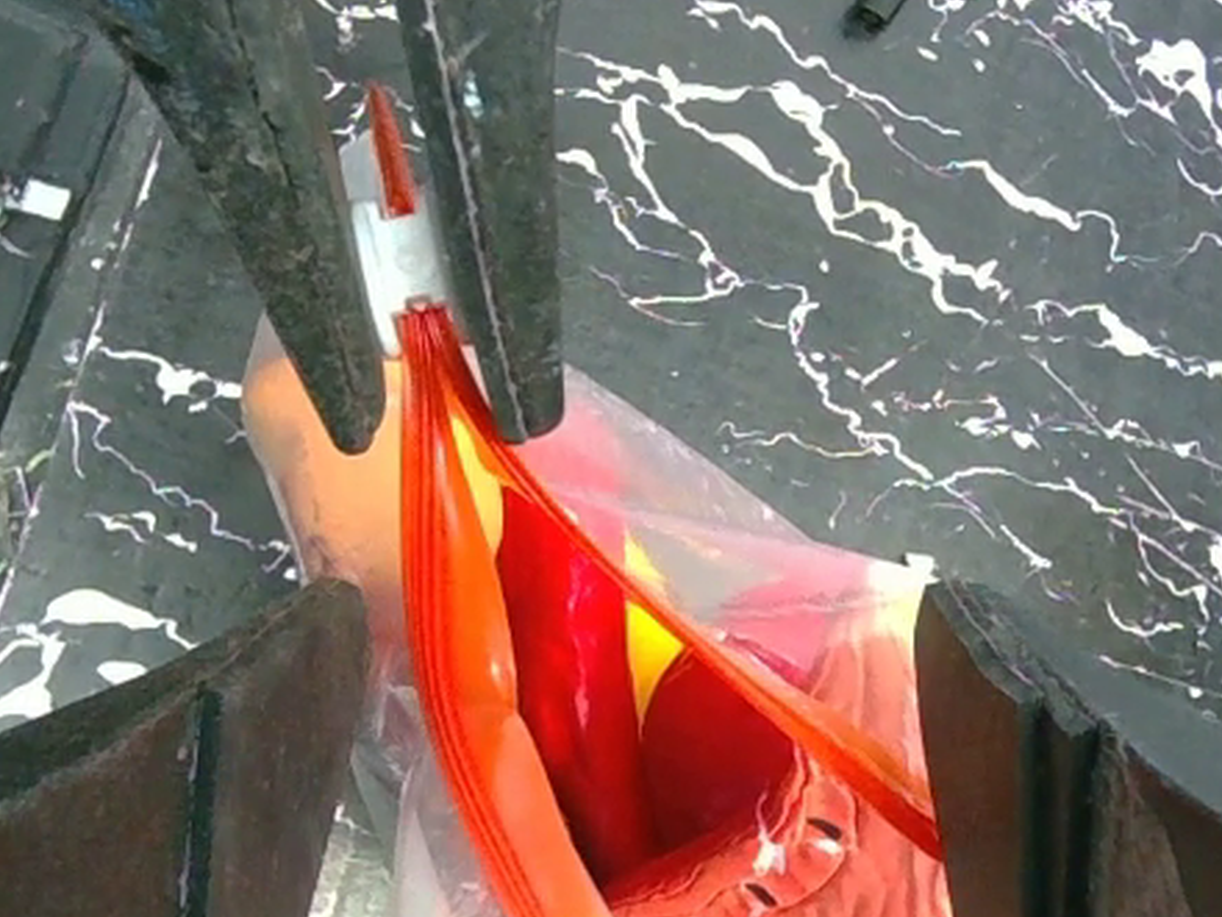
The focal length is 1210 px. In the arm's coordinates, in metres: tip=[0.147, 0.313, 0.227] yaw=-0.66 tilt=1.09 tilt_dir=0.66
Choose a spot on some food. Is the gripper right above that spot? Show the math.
Food: pixel (751, 890)
Where the gripper would land: (333, 630)
Offset right in the picture ~ 0.043 m
Offset up in the picture ~ -0.047 m
Picture right, in the arm's axes = (cos(yaw), sin(yaw)) = (cos(-0.66), sin(-0.66)) = (0.790, -0.613)
Picture up, in the arm's axes = (-sin(yaw), cos(yaw)) = (0.613, 0.790)
Move = offset right * picture right + offset up * picture up = 0.043 * (0.790, -0.613) + (-0.047) * (0.613, 0.790) = (0.005, -0.063) m
Goal = tip + move = (0.147, 0.313) + (0.005, -0.063) = (0.152, 0.250) m
Length of the move = sqrt(0.005**2 + (-0.063)**2) = 0.063 m
Lined up (within 0.02 m)? 0.063 >= 0.02, so no
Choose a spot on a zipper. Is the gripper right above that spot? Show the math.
Zipper: pixel (426, 532)
Where the gripper would land: (333, 630)
Offset right in the picture ~ -0.031 m (measured in the arm's xy plane; from this camera angle, the point appears right of the landing spot)
Offset up in the picture ~ 0.005 m
Picture right, in the arm's axes = (cos(yaw), sin(yaw)) = (cos(-0.66), sin(-0.66)) = (0.790, -0.613)
Picture up, in the arm's axes = (-sin(yaw), cos(yaw)) = (0.613, 0.790)
Move = offset right * picture right + offset up * picture up = -0.031 * (0.790, -0.613) + 0.005 * (0.613, 0.790) = (-0.021, 0.023) m
Goal = tip + move = (0.147, 0.313) + (-0.021, 0.023) = (0.126, 0.336) m
Length of the move = sqrt((-0.021)**2 + 0.023**2) = 0.031 m
Lined up (within 0.02 m)? 0.031 >= 0.02, so no
